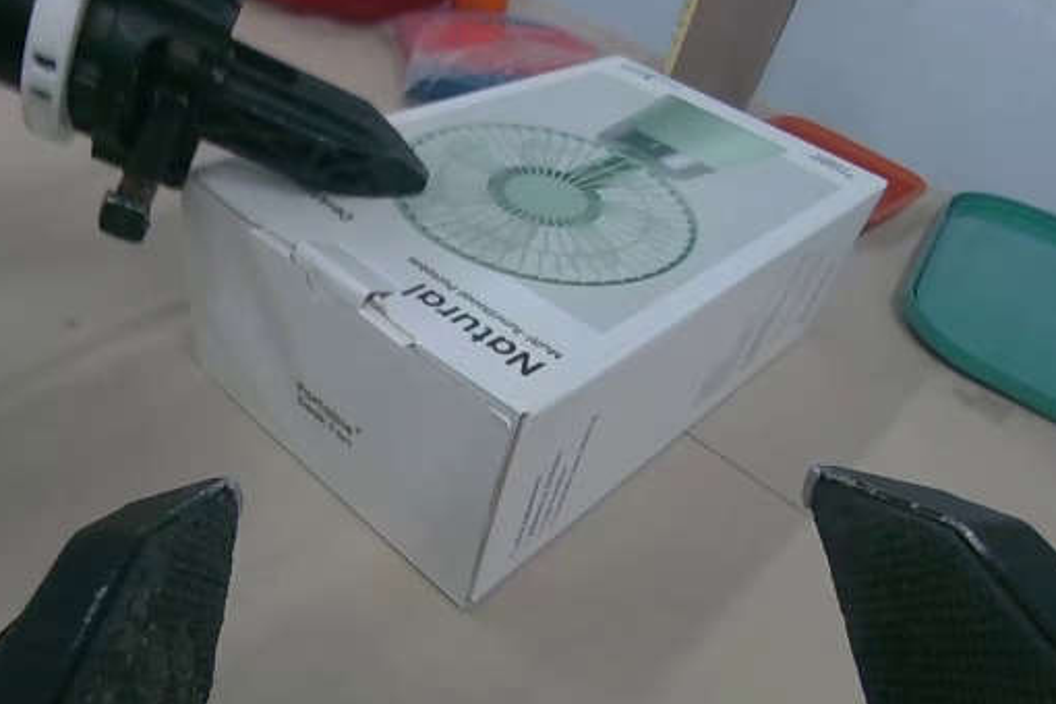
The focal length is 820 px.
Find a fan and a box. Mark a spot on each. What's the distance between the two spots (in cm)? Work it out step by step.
Fan: at (535, 203), depth ≈ 28.7 cm
Box: at (471, 350), depth ≈ 22.3 cm
Difference across the image ≈ 6.2 cm
Depth difference = 28.7 - 22.3 = 6.4 cm
Straight-line distance = √(difference across the image² + depth difference²) = √(6.2² + 6.4²) = 8.9 cm
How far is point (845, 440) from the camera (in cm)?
36.7
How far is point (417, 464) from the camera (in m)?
0.250
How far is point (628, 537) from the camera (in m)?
0.304
